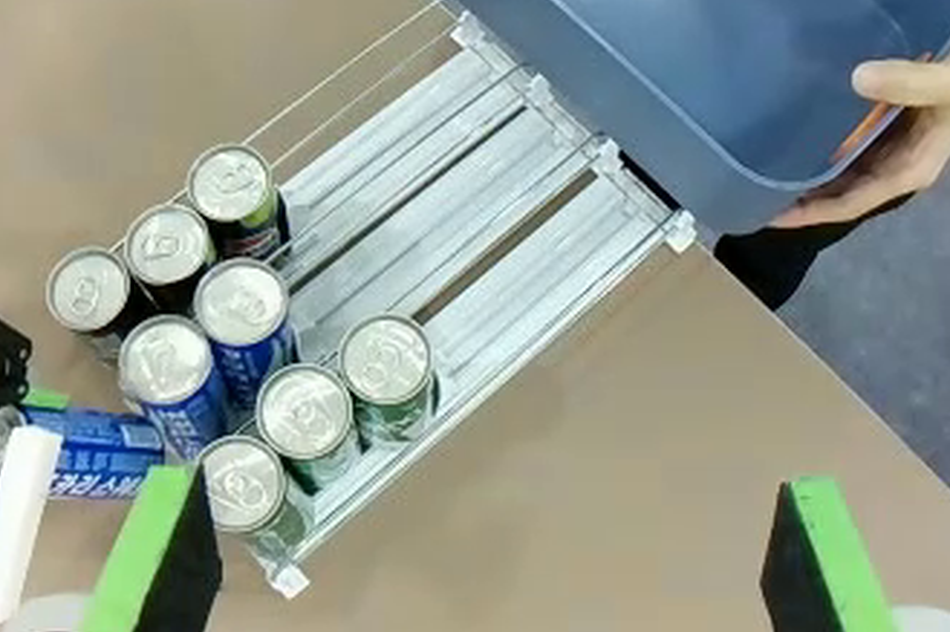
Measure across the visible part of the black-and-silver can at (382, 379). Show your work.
Actual span ≈ 4.8 cm
Edge pixels: (345, 379), (434, 379)
Span in the image = 434 - 345 = 89 px
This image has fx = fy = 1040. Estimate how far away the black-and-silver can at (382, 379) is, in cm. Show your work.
Distance from the camera = focal length · actual span / span in the image = 1040 · 4.8 / 89 = 56.1 cm
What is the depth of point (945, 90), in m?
0.459
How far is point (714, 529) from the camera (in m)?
0.661
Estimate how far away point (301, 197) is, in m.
0.743
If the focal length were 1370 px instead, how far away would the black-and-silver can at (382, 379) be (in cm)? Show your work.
Distance from the camera = focal length · actual span / span in the image = 1370 · 4.8 / 89 = 73.9 cm
